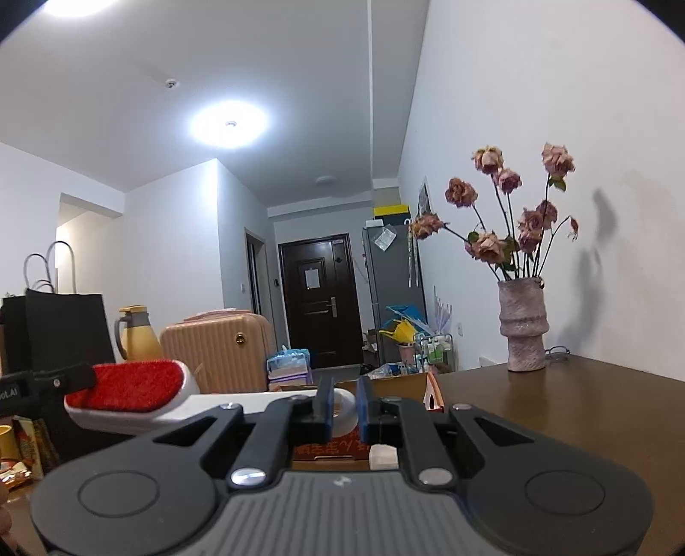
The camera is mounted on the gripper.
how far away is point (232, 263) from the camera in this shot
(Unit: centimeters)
333.1 cm

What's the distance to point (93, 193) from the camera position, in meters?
2.557 m

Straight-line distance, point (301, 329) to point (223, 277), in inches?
90.1 in

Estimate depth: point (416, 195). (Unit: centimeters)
283.2 cm

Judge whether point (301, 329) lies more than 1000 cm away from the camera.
no

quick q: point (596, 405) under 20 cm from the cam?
no

